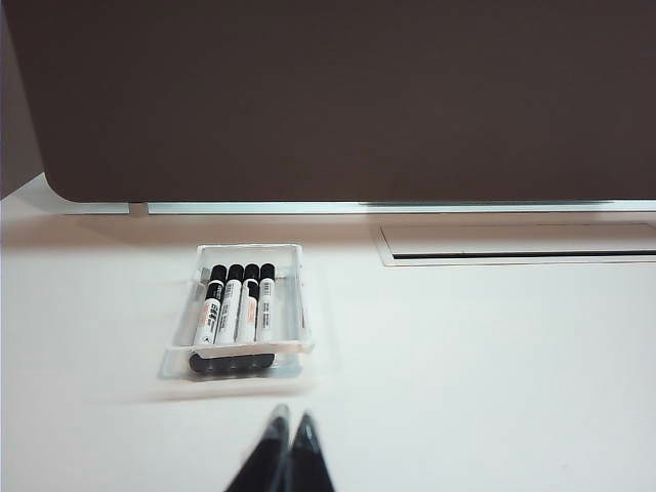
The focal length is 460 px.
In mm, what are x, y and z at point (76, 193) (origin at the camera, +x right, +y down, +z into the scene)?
(-327, -68, 588)

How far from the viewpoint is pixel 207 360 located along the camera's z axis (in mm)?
351

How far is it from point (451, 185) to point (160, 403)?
45.0 centimetres

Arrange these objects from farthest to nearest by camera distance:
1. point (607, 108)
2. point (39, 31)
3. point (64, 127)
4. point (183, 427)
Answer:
point (607, 108) > point (64, 127) > point (39, 31) > point (183, 427)

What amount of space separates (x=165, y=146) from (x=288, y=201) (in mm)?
164

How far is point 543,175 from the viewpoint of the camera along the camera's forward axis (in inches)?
24.69

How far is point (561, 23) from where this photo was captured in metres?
0.526

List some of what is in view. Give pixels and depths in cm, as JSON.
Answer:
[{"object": "packaging box", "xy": [296, 296], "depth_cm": 42.0}]

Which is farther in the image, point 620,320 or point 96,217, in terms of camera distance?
point 96,217

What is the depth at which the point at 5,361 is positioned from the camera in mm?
354

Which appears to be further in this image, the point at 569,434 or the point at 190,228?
the point at 190,228

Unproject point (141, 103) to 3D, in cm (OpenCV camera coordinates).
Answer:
(-22.3, -16.5, 53.5)

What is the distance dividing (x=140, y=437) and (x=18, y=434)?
3.03 inches

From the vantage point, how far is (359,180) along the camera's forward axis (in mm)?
608

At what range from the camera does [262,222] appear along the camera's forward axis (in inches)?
23.99

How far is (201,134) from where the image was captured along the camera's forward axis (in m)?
0.560

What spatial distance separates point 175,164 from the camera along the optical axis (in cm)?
57.7

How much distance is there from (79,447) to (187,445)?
0.213ft
